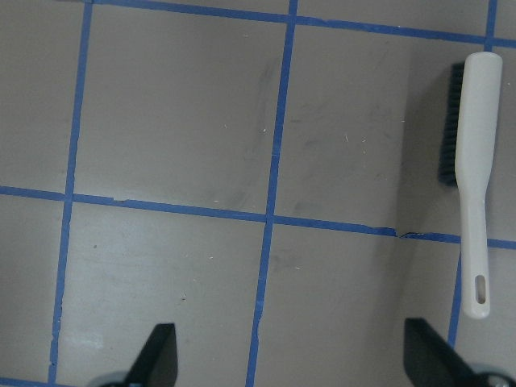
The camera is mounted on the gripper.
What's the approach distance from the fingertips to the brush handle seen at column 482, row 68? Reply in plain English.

For the fingertips to be even with the brush handle seen at column 482, row 68, the arm must advance 9.9 in.

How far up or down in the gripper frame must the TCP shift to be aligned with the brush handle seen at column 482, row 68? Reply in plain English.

In the tool frame, the vertical correction needed to align with the brush handle seen at column 482, row 68 is 6.5 in up.

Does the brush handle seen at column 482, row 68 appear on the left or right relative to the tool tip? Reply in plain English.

Relative to the gripper, the brush handle seen at column 482, row 68 is on the right.

